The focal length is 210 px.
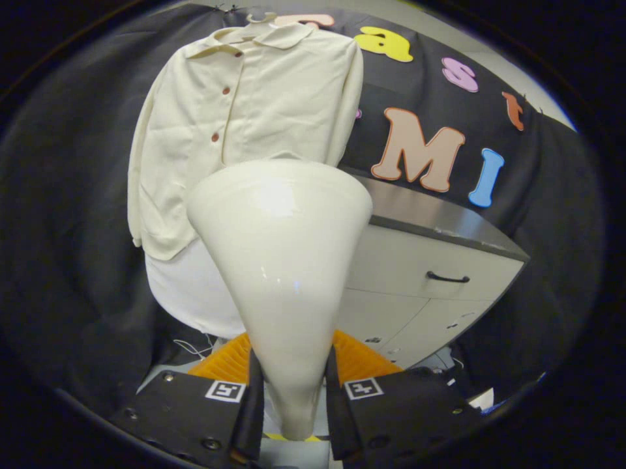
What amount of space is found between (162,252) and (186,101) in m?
0.308

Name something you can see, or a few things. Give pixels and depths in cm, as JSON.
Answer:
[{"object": "white garment", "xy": [194, 286], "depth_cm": 34.8}, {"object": "black drawer handle", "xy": [448, 278], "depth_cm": 30.8}, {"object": "cream button-up shirt", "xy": [240, 124], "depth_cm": 23.5}]

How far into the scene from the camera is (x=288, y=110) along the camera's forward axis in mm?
232

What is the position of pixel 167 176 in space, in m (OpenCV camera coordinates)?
(-0.229, -0.109, 0.262)

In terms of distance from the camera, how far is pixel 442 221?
1.083 feet

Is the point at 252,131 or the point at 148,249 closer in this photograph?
the point at 252,131

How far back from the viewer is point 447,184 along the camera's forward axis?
68.2 centimetres

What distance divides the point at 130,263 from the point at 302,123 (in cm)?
69.6

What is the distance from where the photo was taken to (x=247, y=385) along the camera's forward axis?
65mm

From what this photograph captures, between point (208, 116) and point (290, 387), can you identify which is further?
point (208, 116)

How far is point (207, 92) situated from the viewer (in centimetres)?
20.6

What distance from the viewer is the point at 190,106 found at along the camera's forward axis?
21.5cm

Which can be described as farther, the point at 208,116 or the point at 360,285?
the point at 360,285

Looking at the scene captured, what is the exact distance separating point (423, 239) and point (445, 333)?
0.408 m

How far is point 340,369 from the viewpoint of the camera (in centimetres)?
8.4

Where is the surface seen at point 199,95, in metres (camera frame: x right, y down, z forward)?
(-0.163, -0.242, 0.207)

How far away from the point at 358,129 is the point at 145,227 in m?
0.682

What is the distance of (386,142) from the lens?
2.056 ft
